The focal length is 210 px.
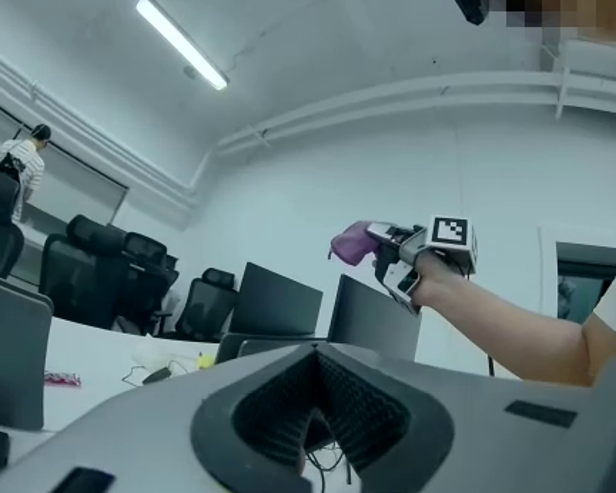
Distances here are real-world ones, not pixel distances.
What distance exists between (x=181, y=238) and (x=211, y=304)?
1.78 m

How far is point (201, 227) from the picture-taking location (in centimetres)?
314.2

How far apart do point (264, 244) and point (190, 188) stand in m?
1.45

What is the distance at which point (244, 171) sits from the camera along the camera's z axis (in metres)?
3.07

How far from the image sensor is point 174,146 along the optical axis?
276.1cm

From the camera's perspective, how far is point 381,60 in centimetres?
167.7

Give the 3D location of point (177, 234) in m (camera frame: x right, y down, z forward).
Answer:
(-2.085, -0.184, 3.160)

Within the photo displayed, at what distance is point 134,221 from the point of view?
2621 millimetres

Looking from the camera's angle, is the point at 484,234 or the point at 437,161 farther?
the point at 437,161

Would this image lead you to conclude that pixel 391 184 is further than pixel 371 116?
No

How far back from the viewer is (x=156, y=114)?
2.42m

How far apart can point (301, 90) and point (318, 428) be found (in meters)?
2.98

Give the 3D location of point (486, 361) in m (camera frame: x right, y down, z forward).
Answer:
(1.002, 0.661, 0.919)

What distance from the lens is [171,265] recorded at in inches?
94.75

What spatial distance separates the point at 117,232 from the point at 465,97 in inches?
102.96

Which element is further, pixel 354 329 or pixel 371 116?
pixel 371 116

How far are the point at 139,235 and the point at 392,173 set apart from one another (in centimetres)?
198.9

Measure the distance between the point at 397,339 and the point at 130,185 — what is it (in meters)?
3.59

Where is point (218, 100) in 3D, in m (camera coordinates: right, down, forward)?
(-1.283, -2.068, 2.584)

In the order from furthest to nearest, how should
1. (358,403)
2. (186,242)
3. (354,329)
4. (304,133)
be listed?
1. (186,242)
2. (304,133)
3. (354,329)
4. (358,403)

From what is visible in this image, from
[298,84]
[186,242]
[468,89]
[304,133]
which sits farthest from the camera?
[186,242]

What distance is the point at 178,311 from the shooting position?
266.5 centimetres

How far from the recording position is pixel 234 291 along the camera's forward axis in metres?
2.15
